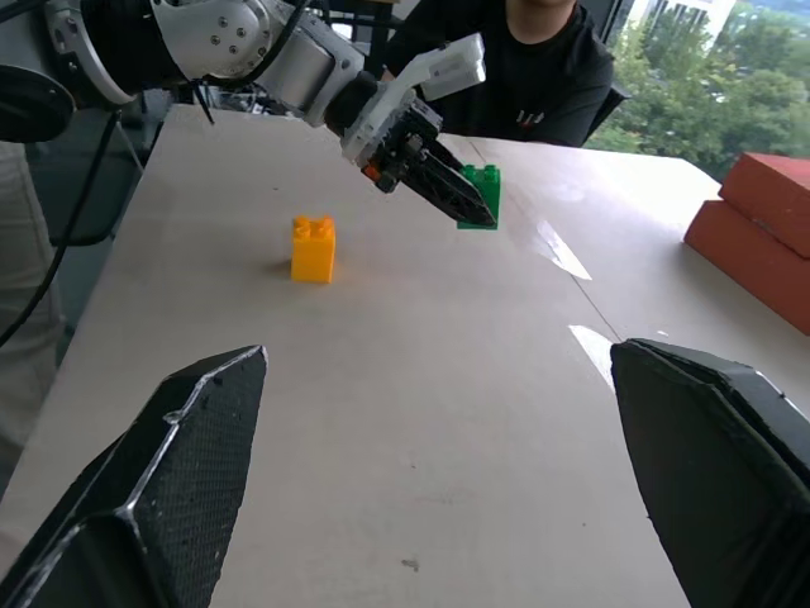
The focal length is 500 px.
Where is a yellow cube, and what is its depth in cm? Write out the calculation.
Location: (313, 234)
Edge pixels: (312, 281), (314, 219)
Apparent size = √((314 − 312)² + (281 − 219)²) = 62 px
Real size ≈ 4.8 cm
Distance from the camera = focal length × real size ÷ apparent size = 500 × 4.8 ÷ 62 = 38.7 cm
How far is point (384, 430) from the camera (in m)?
0.290
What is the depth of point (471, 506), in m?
0.260
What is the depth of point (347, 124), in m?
0.357
